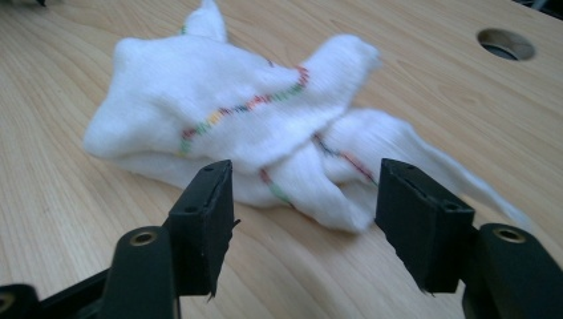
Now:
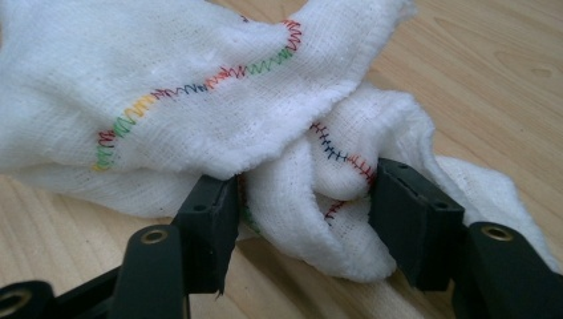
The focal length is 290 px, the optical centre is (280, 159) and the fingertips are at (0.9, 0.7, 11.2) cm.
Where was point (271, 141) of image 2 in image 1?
[285, 146]
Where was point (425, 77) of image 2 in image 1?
[391, 103]
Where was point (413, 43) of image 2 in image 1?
[382, 78]
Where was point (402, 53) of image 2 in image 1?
[375, 85]
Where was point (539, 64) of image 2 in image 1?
[468, 96]
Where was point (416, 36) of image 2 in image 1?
[384, 73]
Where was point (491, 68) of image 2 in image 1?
[436, 97]
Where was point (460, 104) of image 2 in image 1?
[414, 121]
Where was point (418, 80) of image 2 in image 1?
[386, 104]
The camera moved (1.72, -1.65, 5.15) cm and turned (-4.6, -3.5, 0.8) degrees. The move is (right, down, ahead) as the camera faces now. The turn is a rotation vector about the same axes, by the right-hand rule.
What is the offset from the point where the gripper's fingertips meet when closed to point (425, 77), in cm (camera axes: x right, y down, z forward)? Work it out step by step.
Same point in image 1: (391, 103)
Lens distortion: small
With the camera's turn undone = (391, 103) rotated by (4.6, 3.5, -0.8) degrees = (413, 75)
Parallax in x = 413 - 425 = -12 px
Pixels from centre = 413 - 280 = 133 px
Depth = (focal length * move right - pixels from centre * move ahead) / parallax = (290 * 1.72 - 133 * 5.15) / (-12) = (498.8 - 684.95) / (-12) = -186.15 / (-12) = 15.5 cm
Right of the camera = (x - centre x) * depth / focal length = (425 - 280) * 15.5 / 290 = 7.8 cm
Down from the camera = (y - centre y) * depth / focal length = (77 - 159) * 15.5 / 290 = -4.4 cm
From the fingertips = (right, down, depth) - fingertips = (7.8, -4.4, 15.5) - (0.9, 0.7, 11.2) = (6.9, -5.1, 4.3) cm
Would the fingertips close on that exact spot? no
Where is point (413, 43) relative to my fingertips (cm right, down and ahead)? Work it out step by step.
Same point in image 1: (382, 78)
Lens distortion: small
With the camera's turn undone = (382, 78) rotated by (4.6, 3.5, -0.8) degrees = (404, 48)
Parallax in x = 404 - 413 = -9 px, too small to triangulate
Depth ≈ 16.2 cm
Right of the camera = (x - centre x) * depth / focal length = (413 - 280) * 16.2 / 290 = 7.4 cm
Down from the camera = (y - centre y) * depth / focal length = (43 - 159) * 16.2 / 290 = -6.5 cm
From the fingertips = (right, down, depth) - fingertips = (7.4, -6.5, 16.2) - (0.9, 0.7, 11.2) = (6.5, -7.2, 5.0) cm
Would the fingertips close on that exact spot? no
